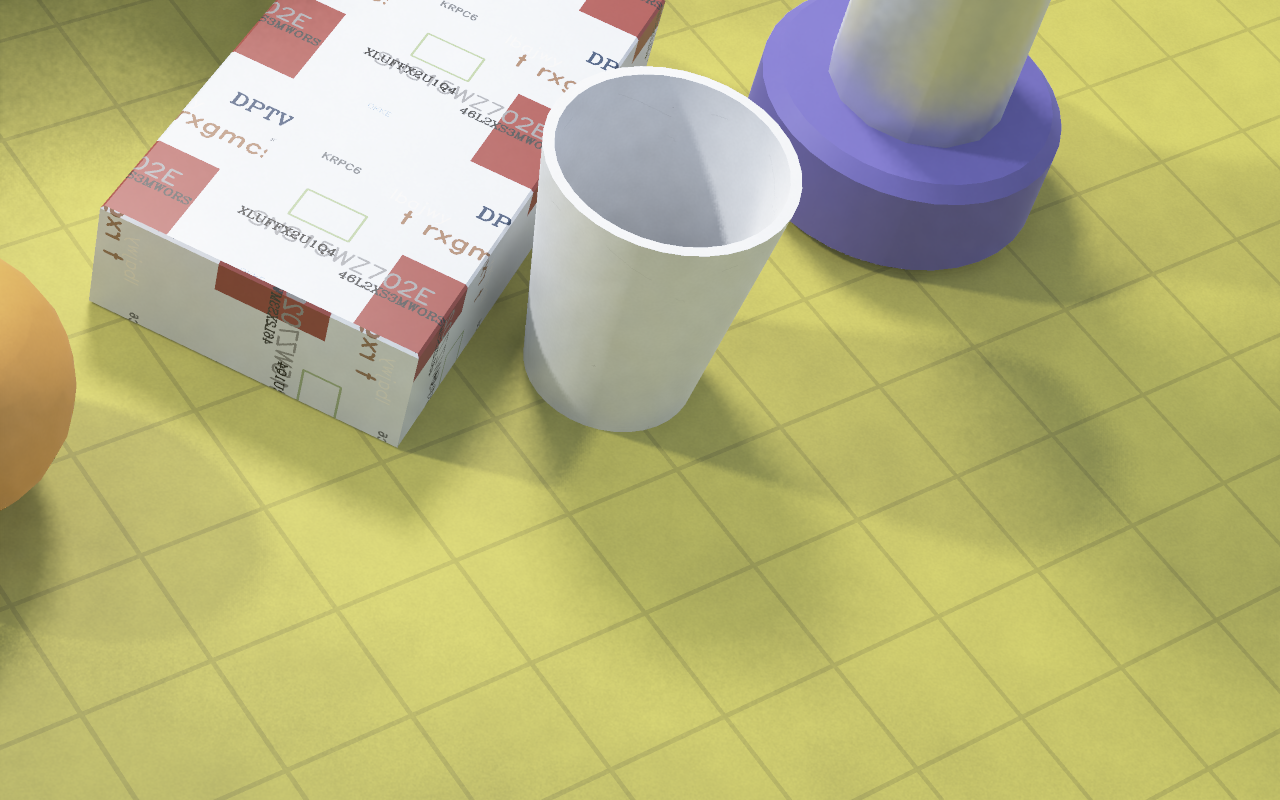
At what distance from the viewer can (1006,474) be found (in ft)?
2.740

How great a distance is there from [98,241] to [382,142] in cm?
8.1

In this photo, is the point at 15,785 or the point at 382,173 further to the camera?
the point at 382,173

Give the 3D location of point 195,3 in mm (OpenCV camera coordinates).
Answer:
(-129, -115, 888)

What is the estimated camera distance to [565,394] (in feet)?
2.649

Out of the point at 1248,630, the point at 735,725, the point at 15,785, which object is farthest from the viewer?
the point at 1248,630

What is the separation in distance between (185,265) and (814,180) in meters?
0.187

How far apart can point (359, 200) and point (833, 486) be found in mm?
148

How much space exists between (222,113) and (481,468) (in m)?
0.117

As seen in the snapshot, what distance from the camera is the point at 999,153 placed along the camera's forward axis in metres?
0.868

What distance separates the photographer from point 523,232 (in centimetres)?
82.8

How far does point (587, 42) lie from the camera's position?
858 millimetres

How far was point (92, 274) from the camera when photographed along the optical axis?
0.796m

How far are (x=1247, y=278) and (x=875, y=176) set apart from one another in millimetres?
131

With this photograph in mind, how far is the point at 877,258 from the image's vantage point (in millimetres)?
871

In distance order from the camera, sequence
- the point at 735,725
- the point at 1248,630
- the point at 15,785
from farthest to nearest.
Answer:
the point at 1248,630 > the point at 735,725 > the point at 15,785

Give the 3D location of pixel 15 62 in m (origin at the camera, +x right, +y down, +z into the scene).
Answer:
(-0.175, -0.095, 0.857)

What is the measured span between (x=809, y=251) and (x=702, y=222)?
0.069 m

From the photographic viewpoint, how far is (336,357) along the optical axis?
780 mm

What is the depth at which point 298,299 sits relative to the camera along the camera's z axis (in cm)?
77.2

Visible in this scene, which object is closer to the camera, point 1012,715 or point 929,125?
point 1012,715

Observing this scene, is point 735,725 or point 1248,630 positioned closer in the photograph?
point 735,725

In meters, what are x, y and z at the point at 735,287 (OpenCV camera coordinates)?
(0.024, -0.028, 0.772)
